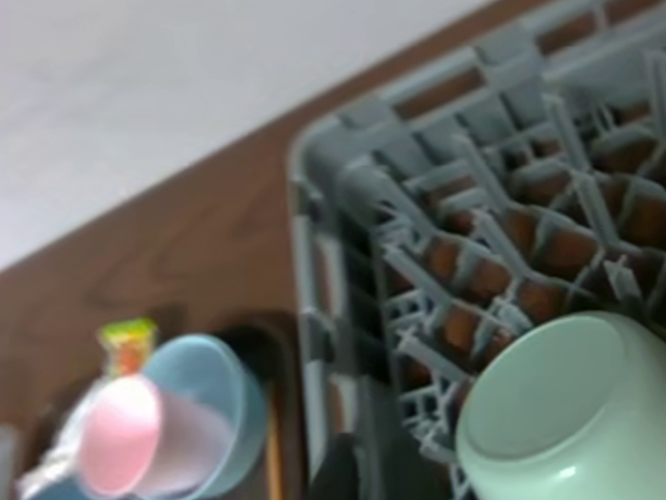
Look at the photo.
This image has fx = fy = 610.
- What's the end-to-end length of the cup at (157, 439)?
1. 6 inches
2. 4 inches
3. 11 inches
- 2.
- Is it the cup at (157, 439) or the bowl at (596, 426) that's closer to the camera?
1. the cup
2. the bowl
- 2.
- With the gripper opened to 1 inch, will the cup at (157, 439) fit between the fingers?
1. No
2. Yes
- 1.
